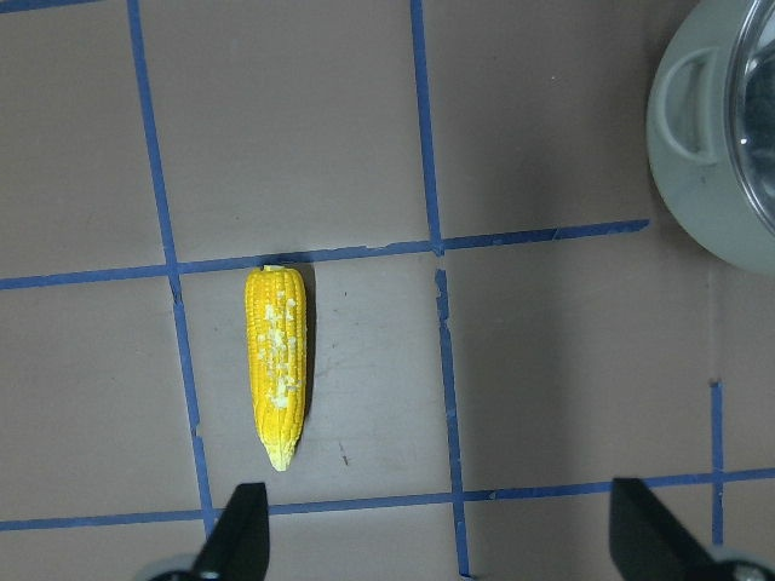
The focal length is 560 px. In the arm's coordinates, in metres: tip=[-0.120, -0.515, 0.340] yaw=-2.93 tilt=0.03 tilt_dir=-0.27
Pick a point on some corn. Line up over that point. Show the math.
Corn: at (275, 303)
Going straight down, the gripper lands at: (418, 318)
Error right in the picture: about -0.117 m
Error up in the picture: about 0.022 m
Picture right, in the arm's axes = (cos(yaw), sin(yaw)) = (cos(-2.93), sin(-2.93)) = (-0.978, -0.210)
Picture up, in the arm's axes = (-sin(yaw), cos(yaw)) = (0.210, -0.978)
Move = error right * picture right + error up * picture up = -0.117 * (-0.978, -0.210) + 0.022 * (0.210, -0.978) = (0.119, 0.003) m
Target = tip + move = (-0.120, -0.515) + (0.119, 0.003) = (-0.001, -0.512) m
Distance to move = sqrt(0.119^2 + 0.003^2) = 0.119 m
Already lined up (within 0.02 m)? 0.119 >= 0.02, so no
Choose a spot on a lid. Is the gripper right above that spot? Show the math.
Lid: at (755, 30)
Going straight down, the gripper lands at: (418, 318)
Error right in the picture: about 0.204 m
Error up in the picture: about 0.191 m
Picture right, in the arm's axes = (cos(yaw), sin(yaw)) = (cos(-2.93), sin(-2.93)) = (-0.978, -0.210)
Picture up, in the arm's axes = (-sin(yaw), cos(yaw)) = (0.210, -0.978)
Move = error right * picture right + error up * picture up = 0.204 * (-0.978, -0.210) + 0.191 * (0.210, -0.978) = (-0.159, -0.230) m
Target = tip + move = (-0.120, -0.515) + (-0.159, -0.230) = (-0.279, -0.745) m
Distance to move = sqrt((-0.159)^2 + (-0.230)^2) = 0.280 m
Lined up (within 0.02 m)? 0.280 >= 0.02, so no
